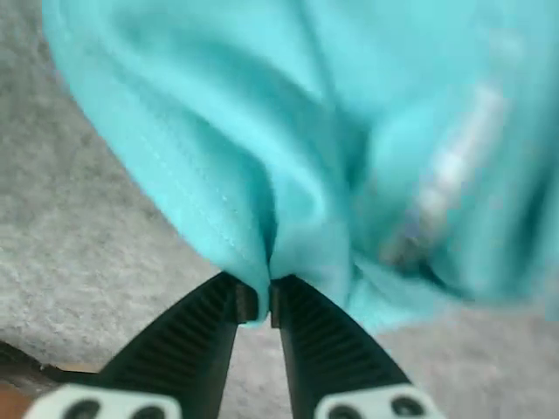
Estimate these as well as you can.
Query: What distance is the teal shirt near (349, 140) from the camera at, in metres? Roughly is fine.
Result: About 0.11 m.
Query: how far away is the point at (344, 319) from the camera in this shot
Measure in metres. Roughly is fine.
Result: About 0.10 m.
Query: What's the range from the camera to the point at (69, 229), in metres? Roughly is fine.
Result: About 0.14 m.
